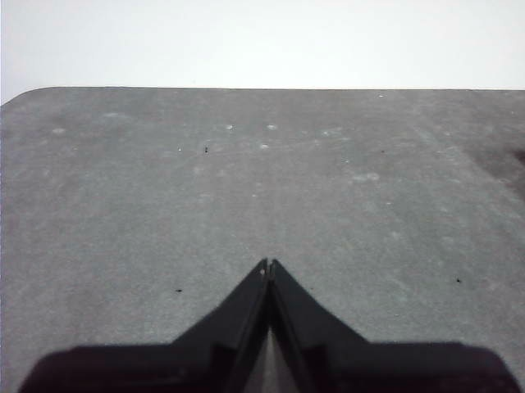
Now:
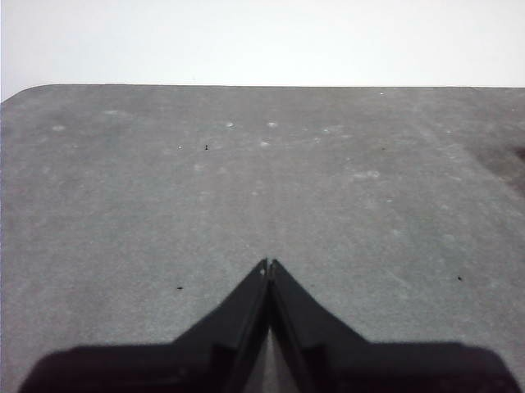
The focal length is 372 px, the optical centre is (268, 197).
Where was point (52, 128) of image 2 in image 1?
[52, 130]
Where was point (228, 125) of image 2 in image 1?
[228, 128]
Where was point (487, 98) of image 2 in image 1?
[486, 100]
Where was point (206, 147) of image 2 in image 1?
[206, 150]
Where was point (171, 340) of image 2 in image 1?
[170, 342]
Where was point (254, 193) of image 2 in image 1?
[254, 196]
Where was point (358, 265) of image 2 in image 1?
[357, 268]
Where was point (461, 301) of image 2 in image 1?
[460, 304]
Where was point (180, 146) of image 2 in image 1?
[180, 149]
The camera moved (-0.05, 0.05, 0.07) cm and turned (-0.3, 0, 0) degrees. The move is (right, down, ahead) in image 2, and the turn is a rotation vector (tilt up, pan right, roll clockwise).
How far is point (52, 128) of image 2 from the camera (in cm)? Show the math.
Same point in image 1: (52, 130)
Lens distortion: small
Without the rotation = (52, 130) rotated by (0.3, 0, 0) degrees = (52, 128)
Disparity in x = 52 − 52 = 0 px, too small to triangulate
Depth ≈ 52.2 cm
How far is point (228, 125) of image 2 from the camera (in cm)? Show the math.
Same point in image 1: (228, 128)
Lens distortion: small
Without the rotation = (228, 128) rotated by (0.3, 0, 0) degrees = (228, 126)
Disparity in y = 126 − 125 = 1 px, too small to triangulate
Depth ≈ 55.6 cm
